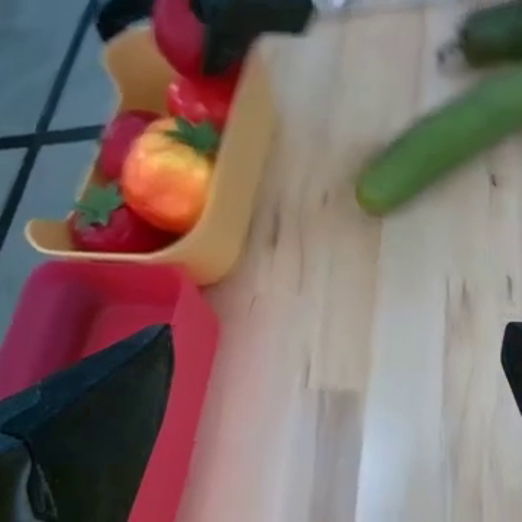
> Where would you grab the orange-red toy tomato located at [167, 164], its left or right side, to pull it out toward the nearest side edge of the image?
left
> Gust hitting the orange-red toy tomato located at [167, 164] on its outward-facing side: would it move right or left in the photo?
right
